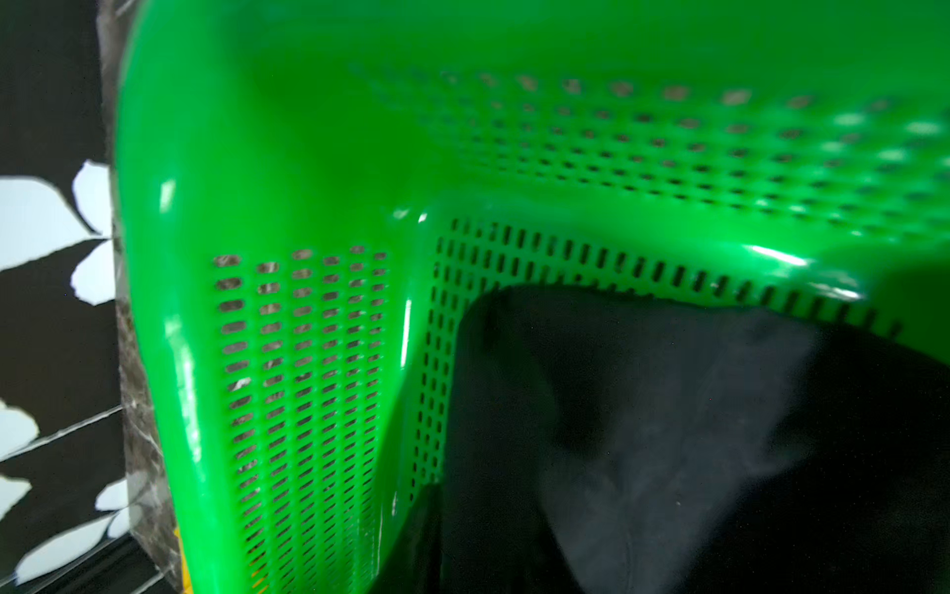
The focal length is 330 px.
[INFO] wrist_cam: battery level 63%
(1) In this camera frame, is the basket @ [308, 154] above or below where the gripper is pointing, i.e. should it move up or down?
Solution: up
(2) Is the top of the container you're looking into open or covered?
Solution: Open
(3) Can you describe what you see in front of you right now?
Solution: I'm looking down into a glossy green plastic basket with rows of small slots in its sides and bottom. A piece of dark, cloth-like material lies inside it. To the left is a dark surface with white leaf or petal shapes, beside a strip that looks like brown marble.
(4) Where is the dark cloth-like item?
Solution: Inside the green basket
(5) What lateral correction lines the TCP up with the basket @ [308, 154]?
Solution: 0.050 m to the left
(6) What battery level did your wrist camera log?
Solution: 63%
